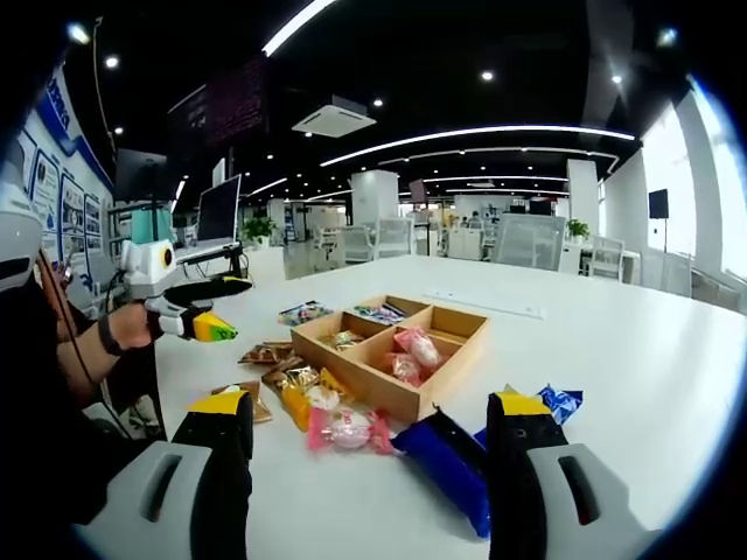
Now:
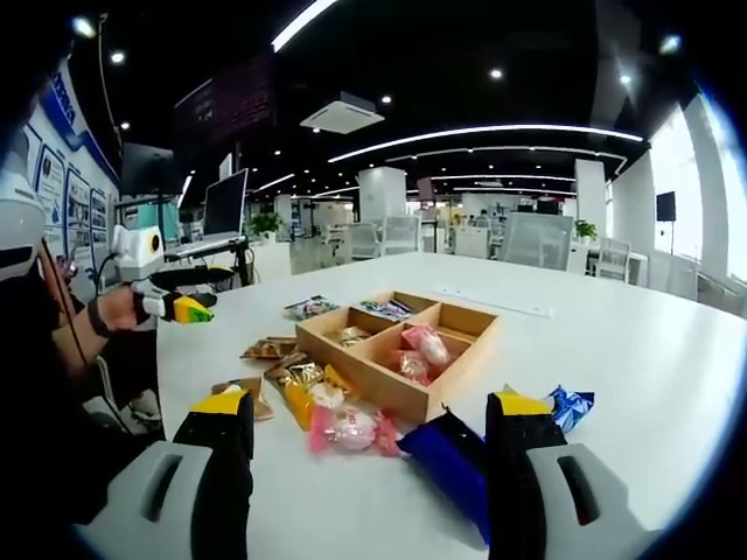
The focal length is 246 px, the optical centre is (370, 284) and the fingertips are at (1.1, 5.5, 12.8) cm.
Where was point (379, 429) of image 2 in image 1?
[374, 429]
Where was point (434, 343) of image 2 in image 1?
[425, 345]
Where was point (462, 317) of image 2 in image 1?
[453, 320]
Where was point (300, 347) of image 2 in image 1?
[296, 351]
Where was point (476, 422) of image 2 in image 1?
[466, 421]
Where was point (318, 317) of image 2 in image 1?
[312, 322]
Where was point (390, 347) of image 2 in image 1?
[383, 350]
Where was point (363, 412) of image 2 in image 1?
[358, 413]
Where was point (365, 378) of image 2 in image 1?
[359, 380]
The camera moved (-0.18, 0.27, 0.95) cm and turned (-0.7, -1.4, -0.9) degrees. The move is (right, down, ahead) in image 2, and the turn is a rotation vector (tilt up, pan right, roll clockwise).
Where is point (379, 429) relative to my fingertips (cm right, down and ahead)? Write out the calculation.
In image 1: (374, 429)
Lens distortion: too large to triangulate
Estimated depth: about 18.0 cm
Right of the camera: about 0.8 cm
Down from the camera: about 12.2 cm
Offset = (right, down, depth) - fingertips = (0.8, 12.2, 18.0) - (1.1, 5.5, 12.8) = (-0.3, 6.7, 5.2) cm
Between the fingers? no
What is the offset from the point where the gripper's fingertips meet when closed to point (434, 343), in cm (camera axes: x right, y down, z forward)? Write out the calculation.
In image 1: (425, 345)
Lens distortion: small
Corrected for the turn = (425, 345) rotated by (0.7, 1.4, 0.9) degrees = (430, 343)
Parallax in x = 430 - 434 = -4 px, too small to triangulate
Estimated depth: about 24.2 cm
Right of the camera: about 6.6 cm
Down from the camera: about 6.1 cm
Offset = (right, down, depth) - fingertips = (6.6, 6.1, 24.2) - (1.1, 5.5, 12.8) = (5.5, 0.6, 11.4) cm
Between the fingers? no
